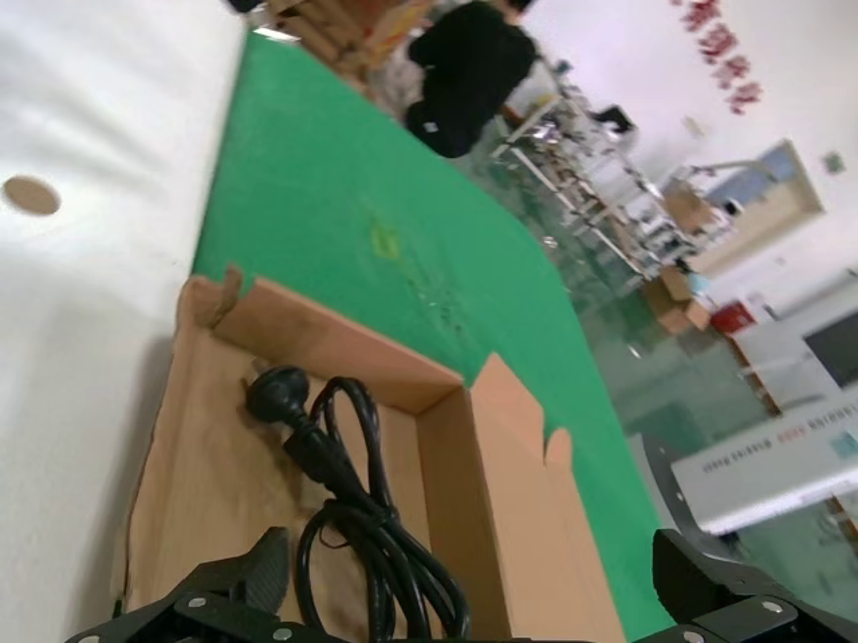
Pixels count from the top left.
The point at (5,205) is 0.0 cm above the table.
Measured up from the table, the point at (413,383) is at 3.5 cm.
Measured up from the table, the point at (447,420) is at 3.2 cm.
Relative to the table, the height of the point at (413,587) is 6.5 cm.
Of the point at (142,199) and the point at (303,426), the point at (142,199) is lower.
